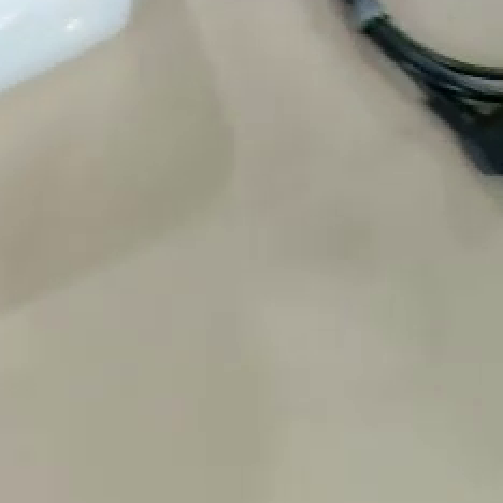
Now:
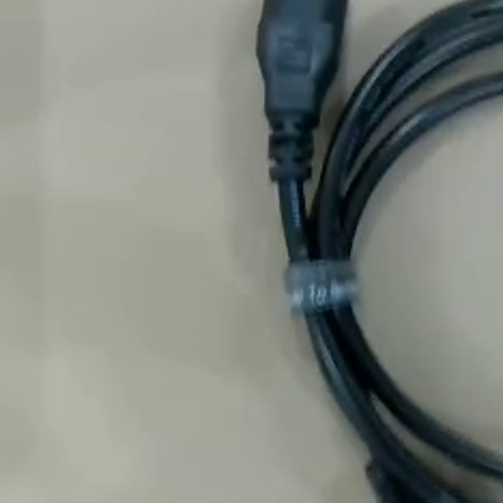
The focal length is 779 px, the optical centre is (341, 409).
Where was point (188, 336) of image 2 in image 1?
[306, 67]
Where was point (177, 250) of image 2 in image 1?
[285, 30]
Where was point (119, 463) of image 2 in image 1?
[291, 145]
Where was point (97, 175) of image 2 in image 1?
[229, 8]
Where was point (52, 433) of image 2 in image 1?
[246, 143]
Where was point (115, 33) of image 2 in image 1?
out of view
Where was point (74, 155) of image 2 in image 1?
[212, 3]
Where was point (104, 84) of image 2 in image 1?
out of view
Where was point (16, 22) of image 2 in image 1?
out of view
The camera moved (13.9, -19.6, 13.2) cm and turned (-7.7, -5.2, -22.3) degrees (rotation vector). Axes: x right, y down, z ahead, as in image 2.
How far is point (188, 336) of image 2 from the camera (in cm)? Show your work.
Match in image 1: (306, 67)
Lens distortion: too large to triangulate
Depth ~ 22.3 cm
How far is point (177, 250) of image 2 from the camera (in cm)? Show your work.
Match in image 1: (285, 30)
Lens distortion: too large to triangulate
Depth ~ 21.7 cm
